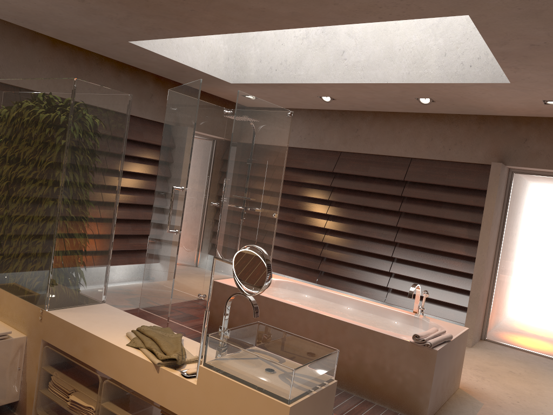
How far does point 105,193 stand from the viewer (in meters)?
2.65

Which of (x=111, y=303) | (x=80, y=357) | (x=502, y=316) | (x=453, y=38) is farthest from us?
(x=502, y=316)

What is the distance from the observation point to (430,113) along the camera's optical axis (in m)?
5.75

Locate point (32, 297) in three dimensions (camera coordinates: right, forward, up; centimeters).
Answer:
(-130, 255, -48)

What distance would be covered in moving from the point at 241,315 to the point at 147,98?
123 inches

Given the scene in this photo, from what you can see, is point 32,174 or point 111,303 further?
point 111,303

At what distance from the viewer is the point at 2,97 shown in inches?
111

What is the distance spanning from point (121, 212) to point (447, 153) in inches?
155

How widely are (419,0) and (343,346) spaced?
237 centimetres

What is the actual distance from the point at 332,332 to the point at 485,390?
1.47 m

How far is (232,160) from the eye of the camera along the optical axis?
4282 millimetres

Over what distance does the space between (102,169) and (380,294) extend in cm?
423

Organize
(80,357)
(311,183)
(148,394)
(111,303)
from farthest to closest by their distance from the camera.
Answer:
(311,183) > (111,303) > (80,357) > (148,394)

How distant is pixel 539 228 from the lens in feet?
17.4

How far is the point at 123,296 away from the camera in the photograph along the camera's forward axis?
5.17 metres

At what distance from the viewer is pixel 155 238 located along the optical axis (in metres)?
4.58

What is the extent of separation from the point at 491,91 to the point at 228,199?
2489 mm

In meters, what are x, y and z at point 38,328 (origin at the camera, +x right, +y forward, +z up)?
(-1.24, 2.50, -0.63)

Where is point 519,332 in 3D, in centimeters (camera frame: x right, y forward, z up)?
(272, 536, -140)

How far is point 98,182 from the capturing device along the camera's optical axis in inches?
103

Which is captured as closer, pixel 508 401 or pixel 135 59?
pixel 508 401

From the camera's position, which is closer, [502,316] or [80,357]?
[80,357]

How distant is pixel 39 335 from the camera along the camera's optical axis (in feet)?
8.20
